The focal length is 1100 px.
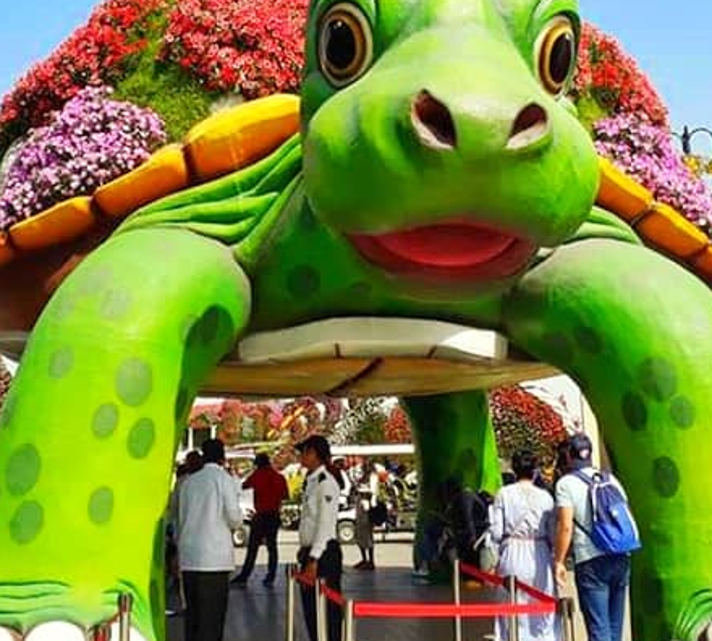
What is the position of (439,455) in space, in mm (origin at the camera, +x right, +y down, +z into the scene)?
(816, 1321, 10764)

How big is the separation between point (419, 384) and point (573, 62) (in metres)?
3.59

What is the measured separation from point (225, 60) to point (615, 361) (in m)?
2.90

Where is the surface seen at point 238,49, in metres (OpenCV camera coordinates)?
(-0.70, -1.62, 6.55)

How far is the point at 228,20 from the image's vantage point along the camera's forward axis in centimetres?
657

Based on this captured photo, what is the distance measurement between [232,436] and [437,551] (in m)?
26.0

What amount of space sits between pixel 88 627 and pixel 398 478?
19.1 metres

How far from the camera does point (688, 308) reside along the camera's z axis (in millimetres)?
5460

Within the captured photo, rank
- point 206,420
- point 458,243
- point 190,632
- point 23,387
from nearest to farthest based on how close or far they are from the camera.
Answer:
point 458,243 < point 23,387 < point 190,632 < point 206,420

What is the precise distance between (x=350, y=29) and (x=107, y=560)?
2507mm

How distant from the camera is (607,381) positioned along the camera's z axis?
5500 mm

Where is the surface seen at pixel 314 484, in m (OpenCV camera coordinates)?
(-0.23, 0.90, 6.07)

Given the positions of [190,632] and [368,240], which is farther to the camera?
[190,632]

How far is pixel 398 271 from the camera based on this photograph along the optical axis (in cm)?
419

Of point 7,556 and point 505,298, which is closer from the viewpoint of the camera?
point 7,556

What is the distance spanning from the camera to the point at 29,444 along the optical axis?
194 inches

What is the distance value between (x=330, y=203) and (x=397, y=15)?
982 millimetres

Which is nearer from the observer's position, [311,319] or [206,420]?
[311,319]

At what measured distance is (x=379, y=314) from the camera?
578 cm

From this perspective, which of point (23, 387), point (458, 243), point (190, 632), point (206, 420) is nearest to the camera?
point (458, 243)

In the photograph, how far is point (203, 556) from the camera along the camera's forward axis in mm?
5935

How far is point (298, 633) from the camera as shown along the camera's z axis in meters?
7.88

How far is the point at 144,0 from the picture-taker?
704 centimetres
